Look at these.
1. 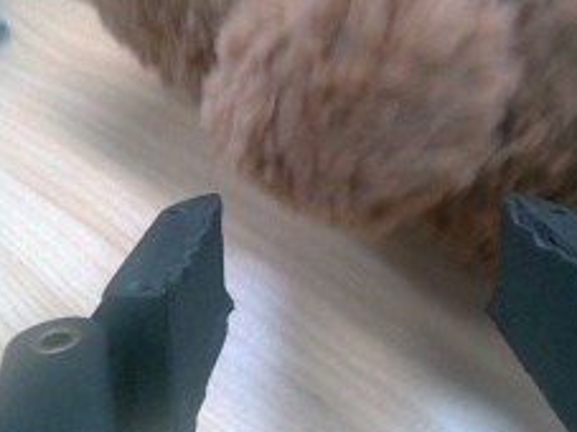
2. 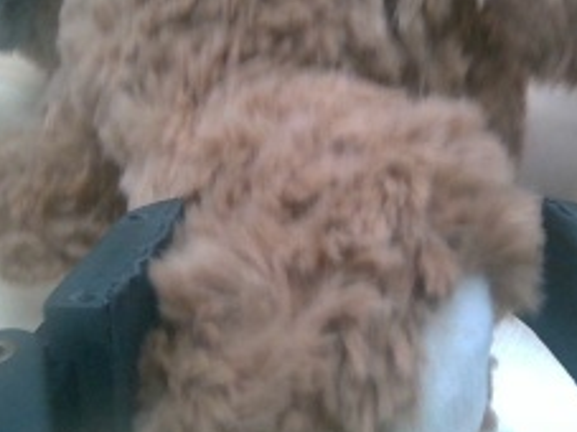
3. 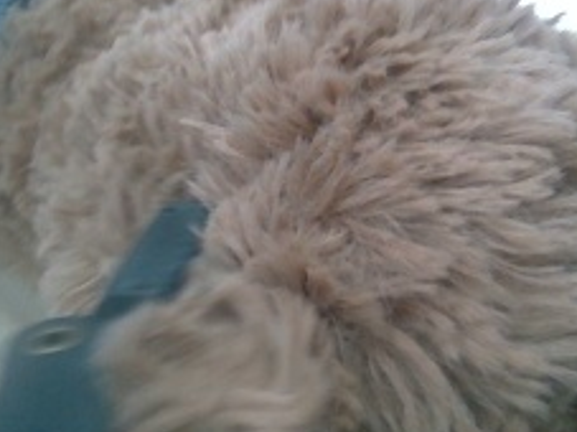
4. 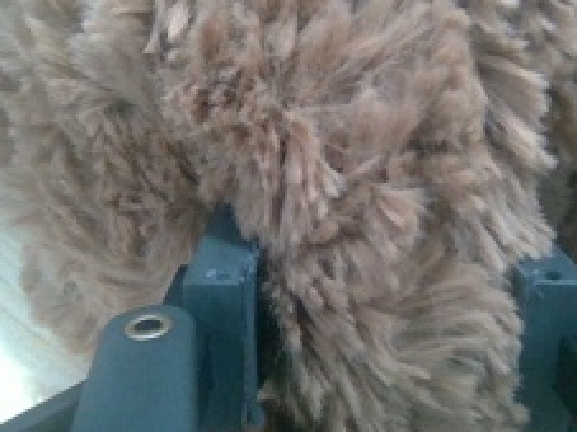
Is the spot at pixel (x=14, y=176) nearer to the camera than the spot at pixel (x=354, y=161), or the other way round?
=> spot at pixel (x=354, y=161)
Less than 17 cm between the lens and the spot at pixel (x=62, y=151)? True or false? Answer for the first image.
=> false
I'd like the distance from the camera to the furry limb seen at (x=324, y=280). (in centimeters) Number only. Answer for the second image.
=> 7.1
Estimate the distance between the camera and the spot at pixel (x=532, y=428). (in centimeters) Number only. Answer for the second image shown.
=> 13.8
